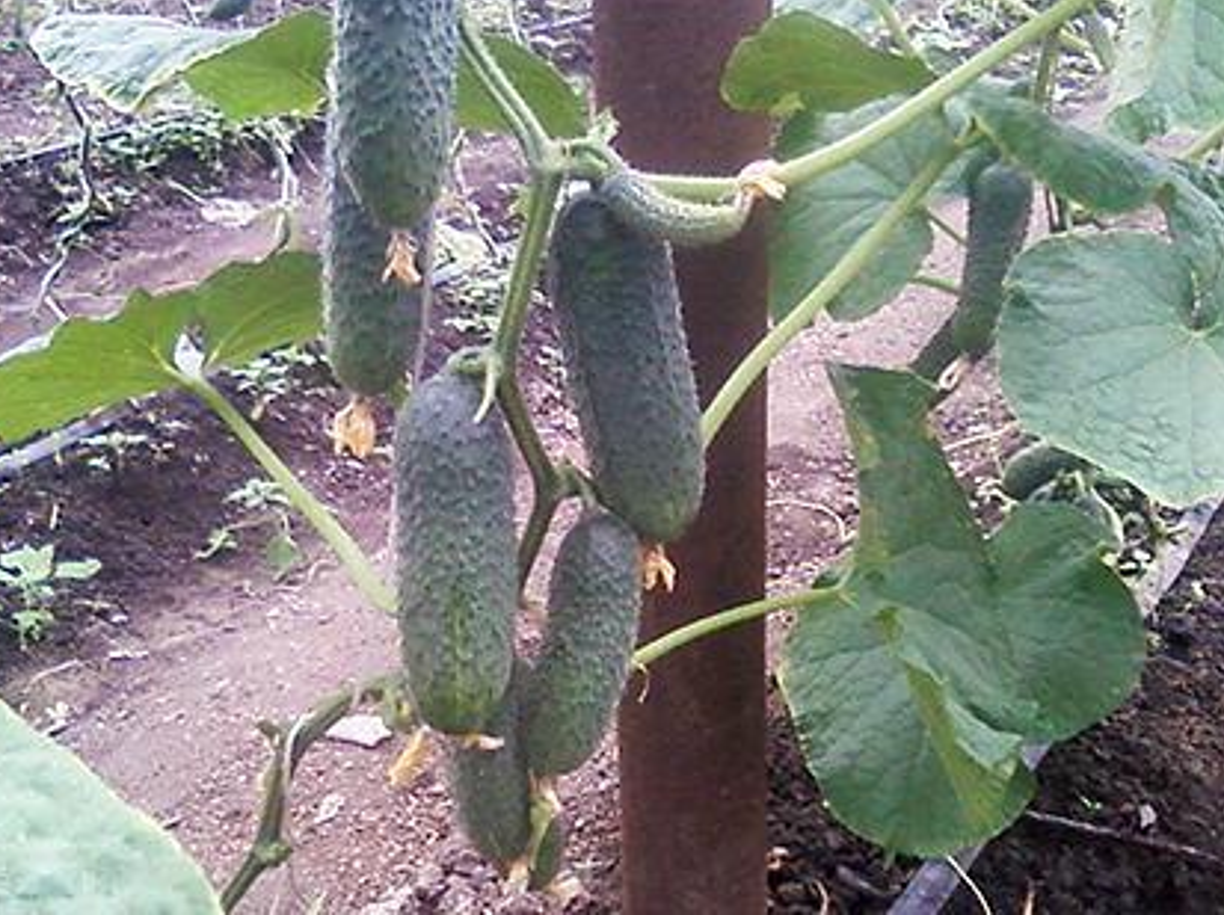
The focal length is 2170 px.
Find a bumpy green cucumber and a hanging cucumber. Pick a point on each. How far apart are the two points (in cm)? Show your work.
Bumpy green cucumber: pixel (454, 552), depth ≈ 57.0 cm
Hanging cucumber: pixel (398, 16), depth ≈ 55.5 cm
Offset in the image plane ≈ 13.9 cm
Depth offset = 57.0 - 55.5 = 1.5 cm
Straight-line distance = √(offset in the image plane² + depth offset²) = √(13.9² + 1.5²) = 14.0 cm
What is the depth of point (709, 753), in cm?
80.3
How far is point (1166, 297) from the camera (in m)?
0.734
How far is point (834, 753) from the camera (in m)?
0.799
